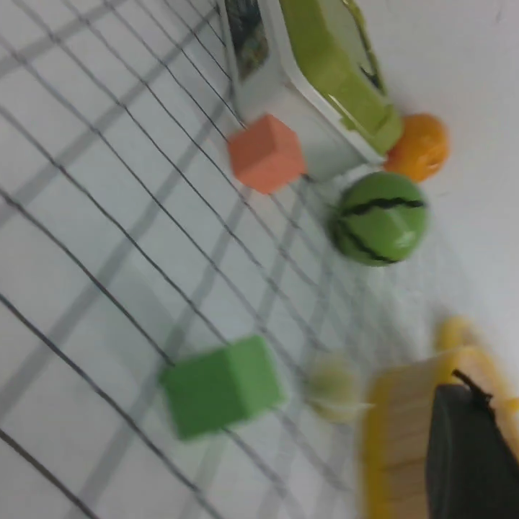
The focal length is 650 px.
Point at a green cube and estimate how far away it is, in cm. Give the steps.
Pixel: (223, 388)
Edges: (169, 406), (273, 369)
Apparent size = sqrt((273 - 169)**2 + (406 - 369)**2) = 110 px
True size ~ 4.7 cm
Depth = focal length * true size / apparent size = 650 * 4.7 / 110 = 27.8 cm
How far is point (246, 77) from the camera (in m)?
0.51
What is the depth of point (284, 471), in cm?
32.4
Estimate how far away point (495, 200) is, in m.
0.83
